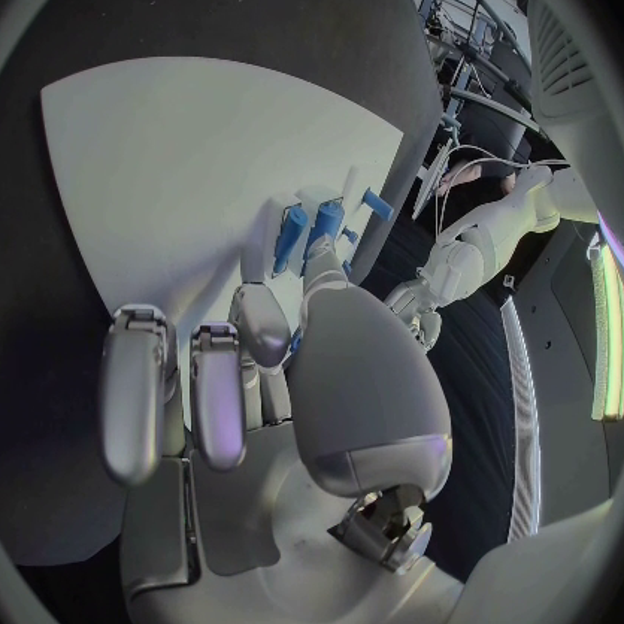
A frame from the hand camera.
<question>Please identify which of the point at (205, 241) and the point at (326, 200) is nearest the camera.</question>
<answer>the point at (205, 241)</answer>
<question>Of the point at (317, 108) and the point at (351, 251), which one is farther from the camera?</question>
<answer>the point at (351, 251)</answer>
<question>Which would the camera see as farther away: the point at (209, 130) or the point at (281, 184)?</question>
<answer>the point at (281, 184)</answer>
<question>I'd like the distance from the camera to the point at (138, 211). Roughly is fine.</question>
<answer>about 60 mm</answer>
